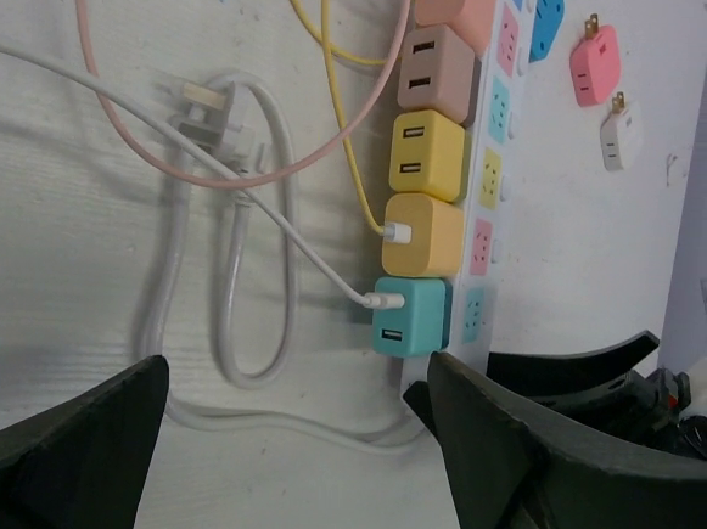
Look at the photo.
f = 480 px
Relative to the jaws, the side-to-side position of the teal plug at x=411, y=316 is 5 centimetres to the right.
